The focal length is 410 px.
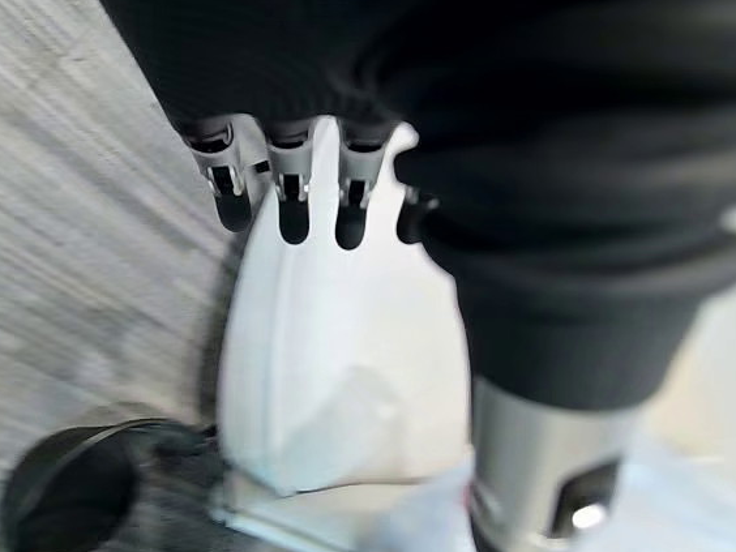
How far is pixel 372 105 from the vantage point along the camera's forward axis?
0.287ft

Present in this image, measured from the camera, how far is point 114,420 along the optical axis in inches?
20.79

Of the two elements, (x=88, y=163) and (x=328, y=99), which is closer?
(x=328, y=99)

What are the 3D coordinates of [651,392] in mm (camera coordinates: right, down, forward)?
(46, 19, 67)

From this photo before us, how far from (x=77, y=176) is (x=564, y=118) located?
0.636m

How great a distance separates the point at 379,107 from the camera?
0.082 meters

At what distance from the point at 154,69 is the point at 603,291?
0.090 m

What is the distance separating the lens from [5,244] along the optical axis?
18.45 inches

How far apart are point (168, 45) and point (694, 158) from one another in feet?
0.276

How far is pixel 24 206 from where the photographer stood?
19.17 inches

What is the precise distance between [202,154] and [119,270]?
1.643 ft

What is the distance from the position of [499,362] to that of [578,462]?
2.5cm

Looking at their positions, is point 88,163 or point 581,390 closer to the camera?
point 581,390

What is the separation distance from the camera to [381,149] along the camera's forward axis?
0.135 m

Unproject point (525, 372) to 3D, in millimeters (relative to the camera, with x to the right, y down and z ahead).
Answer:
(25, 16, 65)

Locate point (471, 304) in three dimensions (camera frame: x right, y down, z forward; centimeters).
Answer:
(1.7, 0.5, 6.7)

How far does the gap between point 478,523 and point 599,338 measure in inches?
2.44

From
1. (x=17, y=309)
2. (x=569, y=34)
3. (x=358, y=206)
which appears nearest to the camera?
(x=569, y=34)

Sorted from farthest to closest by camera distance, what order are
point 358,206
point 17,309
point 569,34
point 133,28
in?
point 17,309, point 358,206, point 133,28, point 569,34

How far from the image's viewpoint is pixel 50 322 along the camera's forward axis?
1.601ft

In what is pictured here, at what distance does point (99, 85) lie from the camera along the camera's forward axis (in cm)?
56.9

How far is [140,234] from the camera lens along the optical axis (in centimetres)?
57.8
